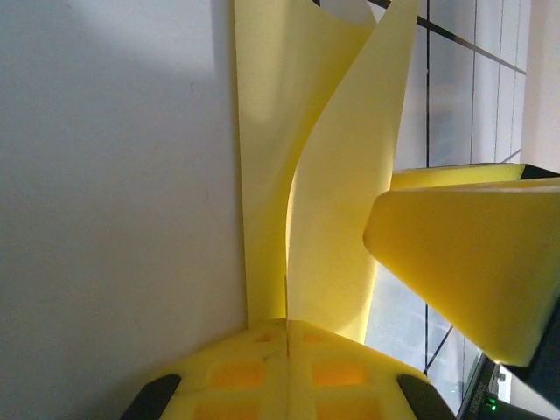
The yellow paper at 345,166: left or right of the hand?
Easy: right.

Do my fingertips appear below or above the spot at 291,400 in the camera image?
In the camera image, the fingertips are above the spot at 291,400.

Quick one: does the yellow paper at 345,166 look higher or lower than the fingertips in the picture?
The yellow paper at 345,166 is higher in the picture.

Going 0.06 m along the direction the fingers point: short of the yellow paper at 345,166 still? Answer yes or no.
No.

